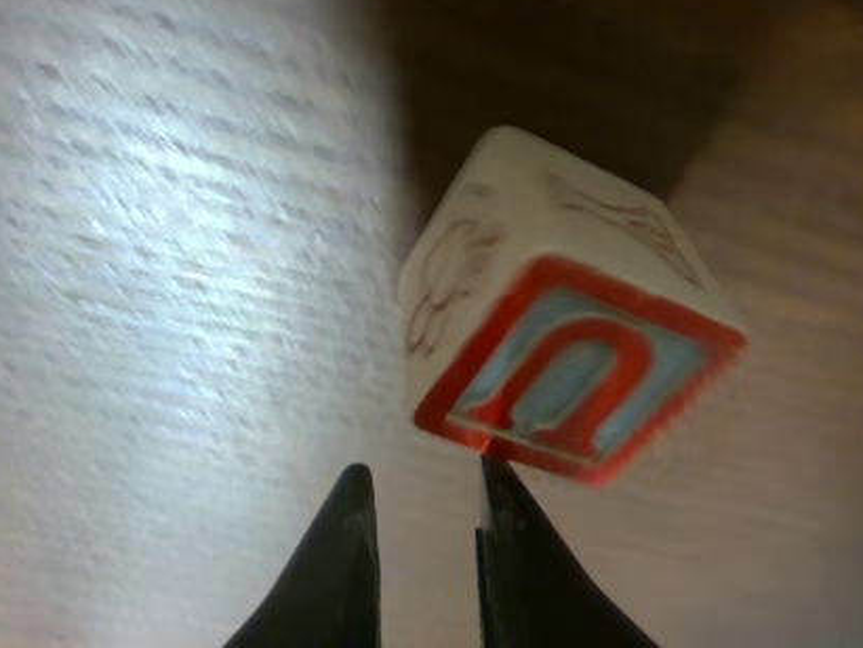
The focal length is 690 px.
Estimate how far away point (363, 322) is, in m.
0.112
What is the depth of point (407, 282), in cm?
10.2
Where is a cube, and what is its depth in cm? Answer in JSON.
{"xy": [575, 329], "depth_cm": 7.4}
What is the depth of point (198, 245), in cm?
10.2
